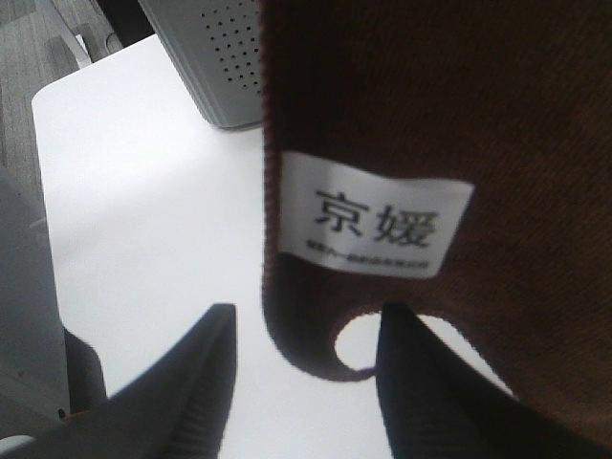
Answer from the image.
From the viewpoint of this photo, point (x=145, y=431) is 0.065 m away.
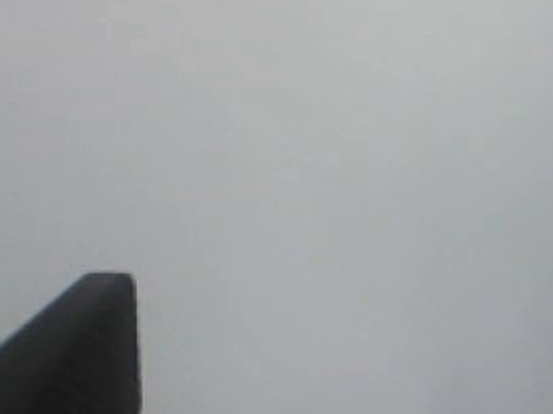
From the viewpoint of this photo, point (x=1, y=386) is 0.093 m away.
